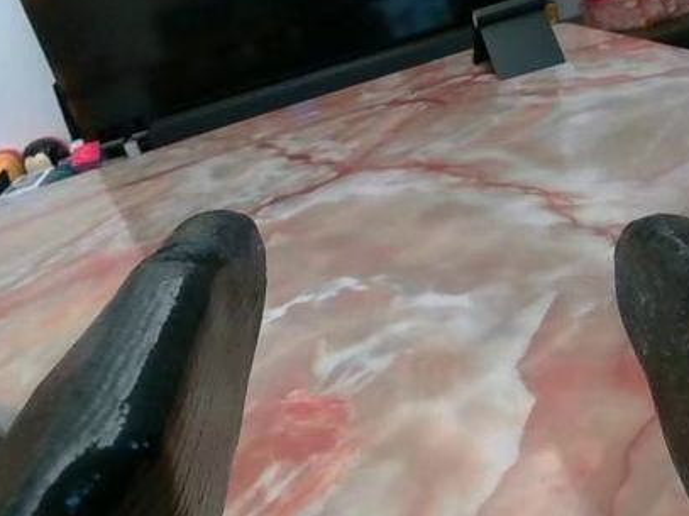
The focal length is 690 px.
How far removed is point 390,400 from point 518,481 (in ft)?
0.218

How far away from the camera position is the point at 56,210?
716mm

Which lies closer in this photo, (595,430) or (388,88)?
(595,430)

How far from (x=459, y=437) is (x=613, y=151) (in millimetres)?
256

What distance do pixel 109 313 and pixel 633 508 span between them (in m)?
0.173

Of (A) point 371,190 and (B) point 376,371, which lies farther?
(A) point 371,190

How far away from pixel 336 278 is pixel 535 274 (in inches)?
4.34

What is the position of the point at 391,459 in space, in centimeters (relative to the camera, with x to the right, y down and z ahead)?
(1.6, 7.0, 23.4)

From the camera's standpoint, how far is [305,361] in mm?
305

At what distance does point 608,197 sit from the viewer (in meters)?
0.365

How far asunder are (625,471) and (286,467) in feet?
0.376

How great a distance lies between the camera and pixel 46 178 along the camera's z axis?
139.4cm

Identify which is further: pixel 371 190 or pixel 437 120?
pixel 437 120

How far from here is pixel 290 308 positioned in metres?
0.356

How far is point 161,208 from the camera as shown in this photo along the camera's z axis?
23.49 inches

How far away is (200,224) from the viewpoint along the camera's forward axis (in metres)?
0.085

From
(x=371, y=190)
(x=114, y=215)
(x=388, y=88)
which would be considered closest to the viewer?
(x=371, y=190)

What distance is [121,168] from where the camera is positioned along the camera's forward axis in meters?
0.813

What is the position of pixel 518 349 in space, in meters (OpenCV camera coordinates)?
(0.069, 0.036, 0.268)

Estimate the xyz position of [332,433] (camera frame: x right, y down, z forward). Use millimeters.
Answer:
(-5, 66, 255)

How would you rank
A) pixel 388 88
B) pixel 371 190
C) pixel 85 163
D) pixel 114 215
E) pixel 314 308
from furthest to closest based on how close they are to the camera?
pixel 85 163, pixel 388 88, pixel 114 215, pixel 371 190, pixel 314 308

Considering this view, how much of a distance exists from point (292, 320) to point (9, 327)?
9.03 inches

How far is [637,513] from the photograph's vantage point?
18.8cm
